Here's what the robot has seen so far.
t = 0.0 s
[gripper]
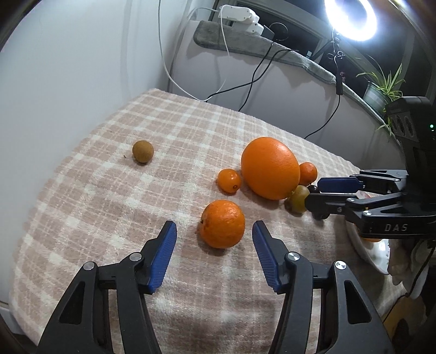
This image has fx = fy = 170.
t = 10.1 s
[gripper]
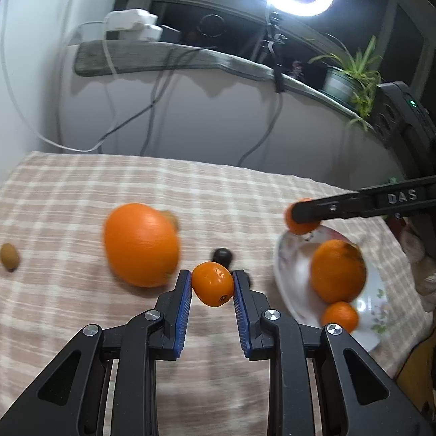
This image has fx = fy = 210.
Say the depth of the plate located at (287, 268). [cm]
approximately 20.3 cm
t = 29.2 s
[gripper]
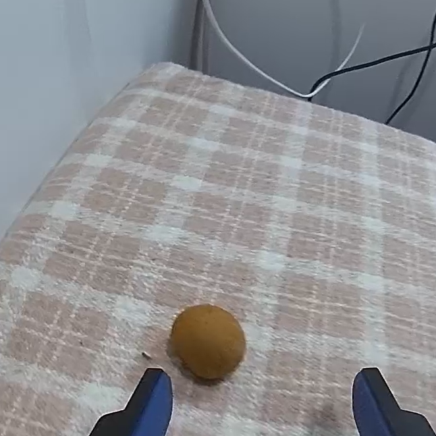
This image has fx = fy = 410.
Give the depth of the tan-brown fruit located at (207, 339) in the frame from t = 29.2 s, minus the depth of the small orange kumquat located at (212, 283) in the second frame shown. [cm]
2.5 cm
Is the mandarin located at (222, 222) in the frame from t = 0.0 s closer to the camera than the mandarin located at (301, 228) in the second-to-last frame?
yes
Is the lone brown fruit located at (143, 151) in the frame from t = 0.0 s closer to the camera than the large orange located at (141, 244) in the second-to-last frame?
no
